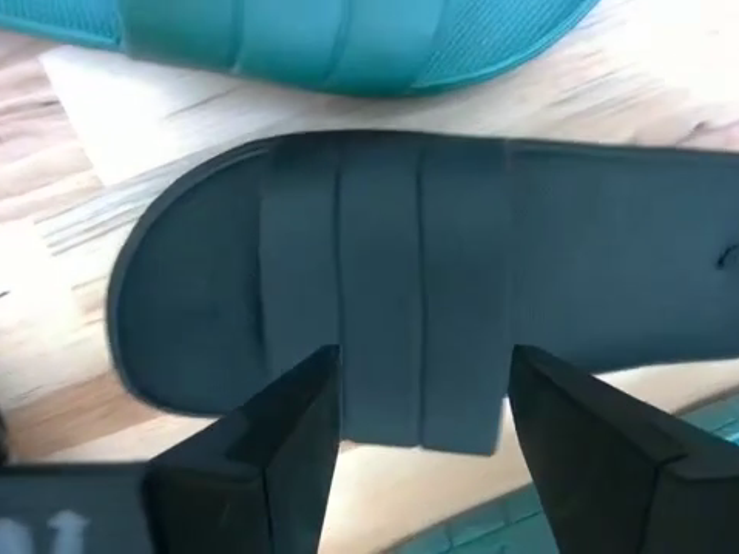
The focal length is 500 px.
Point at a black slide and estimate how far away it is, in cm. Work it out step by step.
Position in the image: (418, 247)
Edge pixels: (461, 450), (480, 139)
Apparent size = sqrt((480 - 461)^2 + (450 - 139)^2) = 312 px
Actual size: about 8.8 cm
Distance from the camera = focal length * actual size / apparent size = 500 * 8.8 / 312 = 14.1 cm
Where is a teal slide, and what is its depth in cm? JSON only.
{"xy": [377, 47], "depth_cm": 12.5}
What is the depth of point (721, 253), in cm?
16.9
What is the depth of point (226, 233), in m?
0.15
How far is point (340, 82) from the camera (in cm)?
13.7
